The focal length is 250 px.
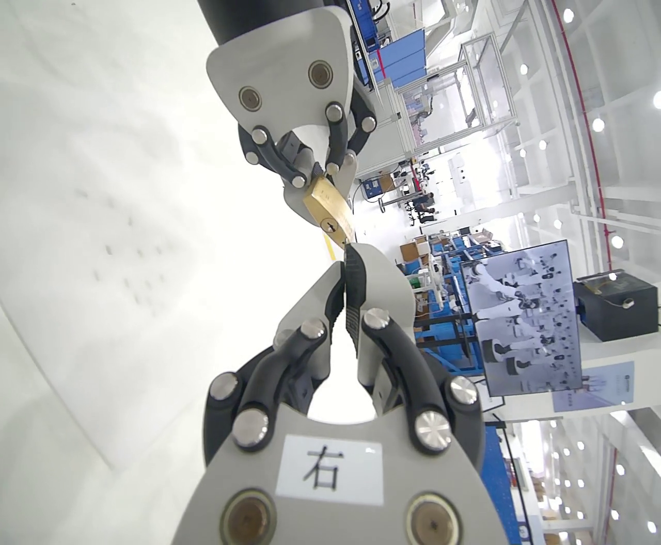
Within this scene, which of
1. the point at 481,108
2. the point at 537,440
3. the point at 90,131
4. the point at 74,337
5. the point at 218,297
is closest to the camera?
the point at 74,337

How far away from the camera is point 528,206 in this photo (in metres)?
5.370

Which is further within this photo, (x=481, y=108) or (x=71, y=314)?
(x=481, y=108)

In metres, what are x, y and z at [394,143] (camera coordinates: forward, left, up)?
(2.858, -0.727, 1.361)

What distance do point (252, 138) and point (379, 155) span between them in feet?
10.268

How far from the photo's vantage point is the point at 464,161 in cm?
623.5

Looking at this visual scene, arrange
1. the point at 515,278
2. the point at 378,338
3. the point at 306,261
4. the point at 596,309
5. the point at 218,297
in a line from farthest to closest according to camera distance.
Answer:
the point at 596,309 > the point at 515,278 > the point at 306,261 > the point at 218,297 > the point at 378,338

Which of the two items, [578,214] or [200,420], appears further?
[578,214]

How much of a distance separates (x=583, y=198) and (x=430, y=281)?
4.533 m

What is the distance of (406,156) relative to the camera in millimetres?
2861

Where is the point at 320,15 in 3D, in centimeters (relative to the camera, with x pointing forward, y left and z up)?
(10.0, 0.5, 10.6)

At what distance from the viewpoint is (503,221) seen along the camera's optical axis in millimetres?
6026

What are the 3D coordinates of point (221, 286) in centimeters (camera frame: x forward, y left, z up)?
(29.1, 13.3, -3.2)

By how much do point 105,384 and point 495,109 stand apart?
12.508 feet

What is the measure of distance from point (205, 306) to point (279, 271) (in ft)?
0.466

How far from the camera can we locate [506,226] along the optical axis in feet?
19.749

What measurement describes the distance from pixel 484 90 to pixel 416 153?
1093 mm

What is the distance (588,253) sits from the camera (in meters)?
4.767

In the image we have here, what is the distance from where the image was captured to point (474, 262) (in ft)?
6.194

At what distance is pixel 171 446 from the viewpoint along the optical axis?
8.05 inches

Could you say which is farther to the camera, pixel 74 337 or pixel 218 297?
pixel 218 297

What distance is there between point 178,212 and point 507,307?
2.206 meters

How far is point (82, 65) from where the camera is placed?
19.6 centimetres
